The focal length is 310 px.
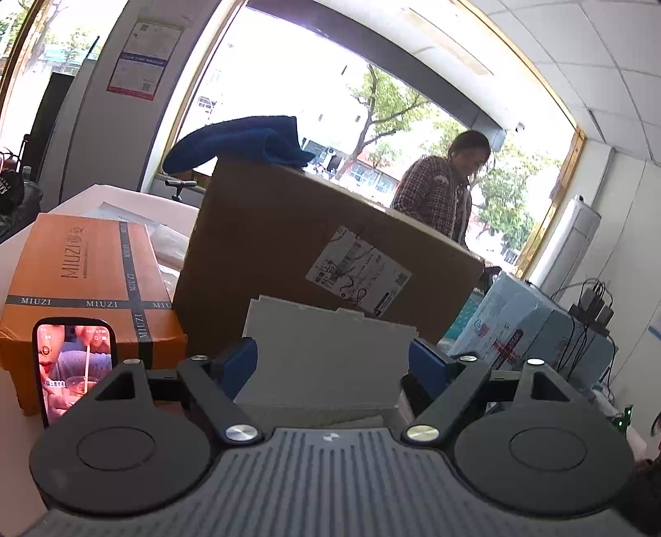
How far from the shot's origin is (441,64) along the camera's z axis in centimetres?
296.7

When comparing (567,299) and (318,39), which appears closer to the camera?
(567,299)

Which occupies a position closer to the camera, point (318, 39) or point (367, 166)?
point (318, 39)

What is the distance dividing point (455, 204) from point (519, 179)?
304.6 centimetres

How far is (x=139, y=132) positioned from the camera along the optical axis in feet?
4.055

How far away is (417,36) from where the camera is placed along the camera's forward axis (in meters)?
2.595

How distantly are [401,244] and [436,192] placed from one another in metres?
0.973

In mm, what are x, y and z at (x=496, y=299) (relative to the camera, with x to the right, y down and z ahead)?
(390, 70, 657)

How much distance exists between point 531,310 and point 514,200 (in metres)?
3.713

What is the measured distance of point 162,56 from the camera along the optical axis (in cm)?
107.5

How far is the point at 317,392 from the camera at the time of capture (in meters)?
0.311

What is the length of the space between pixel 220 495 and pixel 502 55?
332.8 cm

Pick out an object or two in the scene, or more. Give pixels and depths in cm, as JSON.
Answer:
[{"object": "blue towel", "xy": [244, 144], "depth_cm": 27.9}, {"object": "plaid shirt", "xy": [434, 193], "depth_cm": 125.2}, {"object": "large cardboard carton", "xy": [322, 247], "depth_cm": 36.7}, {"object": "grey-looking lid", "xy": [326, 335], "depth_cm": 30.8}, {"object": "orange MIUZI box", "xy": [83, 281], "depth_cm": 27.0}, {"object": "phone", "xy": [74, 371], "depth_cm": 18.6}]

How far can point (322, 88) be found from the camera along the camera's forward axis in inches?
125.88

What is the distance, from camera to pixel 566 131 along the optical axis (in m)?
2.569

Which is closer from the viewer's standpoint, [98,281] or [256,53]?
[98,281]

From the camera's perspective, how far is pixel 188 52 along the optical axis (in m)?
1.112

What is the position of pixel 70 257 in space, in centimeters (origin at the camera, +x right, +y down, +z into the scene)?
(-33.0, -1.5, 28.6)
